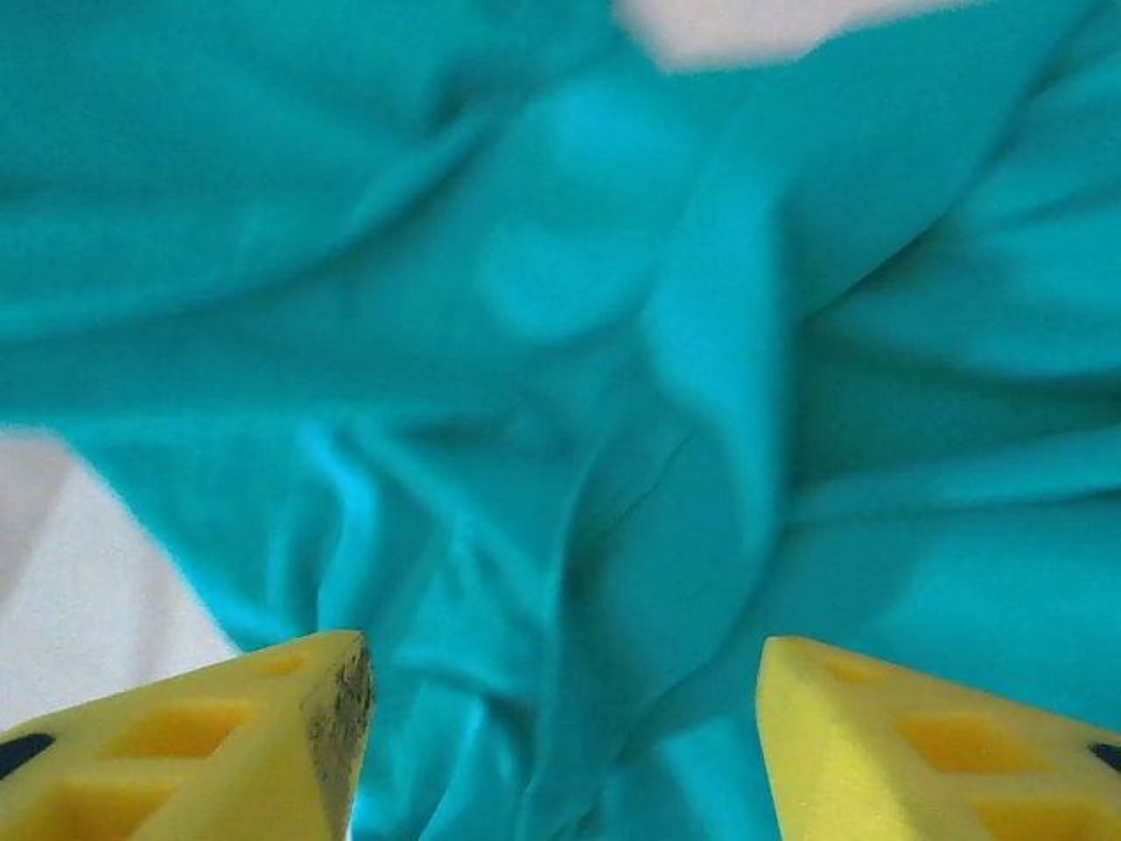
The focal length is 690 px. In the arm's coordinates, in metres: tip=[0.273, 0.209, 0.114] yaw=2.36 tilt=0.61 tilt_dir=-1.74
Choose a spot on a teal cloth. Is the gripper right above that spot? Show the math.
Teal cloth: at (557, 367)
Spot straight below the gripper: (702, 554)
Gap right in the picture ≈ -0.042 m
Gap up in the picture ≈ 0.052 m
Picture right, in the arm's axes = (cos(yaw), sin(yaw)) = (cos(2.36), sin(2.36)) = (-0.710, 0.704)
Picture up, in the arm's axes = (-sin(yaw), cos(yaw)) = (-0.704, -0.710)
Move = gap right · picture right + gap up · picture up = -0.042 · (-0.710, 0.704) + 0.052 · (-0.704, -0.710) = (-0.007, -0.066) m
New position = tip + move = (0.273, 0.209) + (-0.007, -0.066) = (0.266, 0.143) m
Length of the move = √((-0.007)² + (-0.066)²) = 0.066 m
Lined up (within 0.02 m)? 0.066 ≥ 0.02, so no
